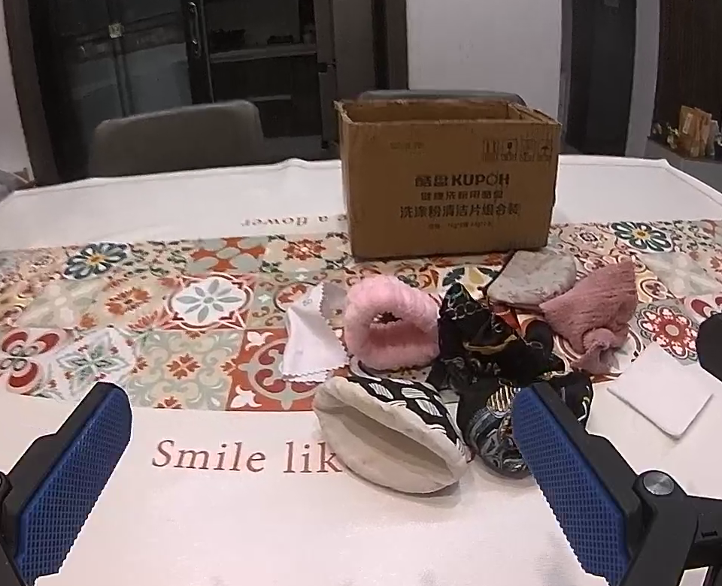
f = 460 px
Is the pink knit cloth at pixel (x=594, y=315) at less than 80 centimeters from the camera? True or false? true
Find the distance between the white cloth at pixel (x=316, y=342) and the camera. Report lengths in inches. ~15.0 inches
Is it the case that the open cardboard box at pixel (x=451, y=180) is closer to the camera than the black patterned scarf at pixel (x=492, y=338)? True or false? false
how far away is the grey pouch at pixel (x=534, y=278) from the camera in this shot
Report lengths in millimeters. ~440 millimeters
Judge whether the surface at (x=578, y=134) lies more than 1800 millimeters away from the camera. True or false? true
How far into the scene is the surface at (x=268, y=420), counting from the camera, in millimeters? ~320 millimeters
